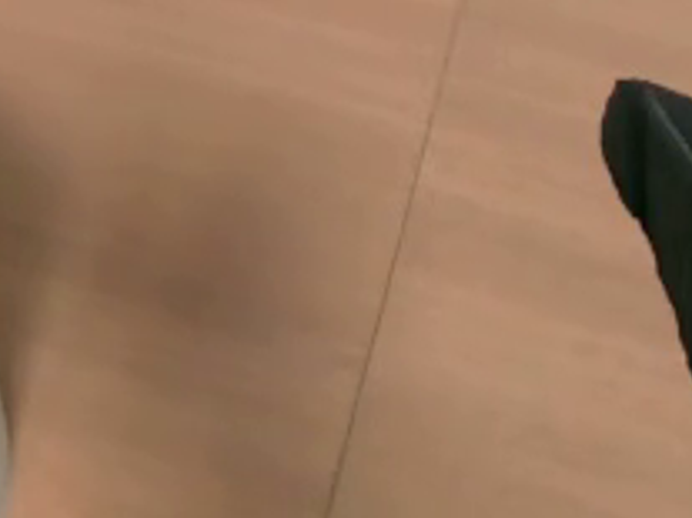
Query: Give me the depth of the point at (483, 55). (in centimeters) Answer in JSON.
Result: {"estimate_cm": 64.7}
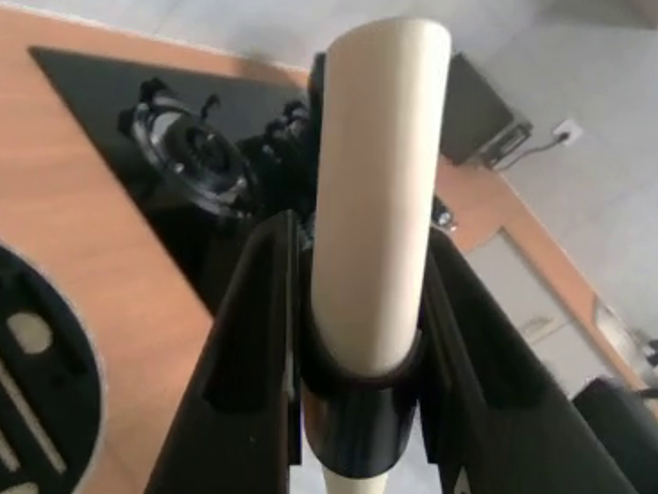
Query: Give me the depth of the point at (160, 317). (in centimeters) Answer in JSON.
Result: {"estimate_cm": 55.9}
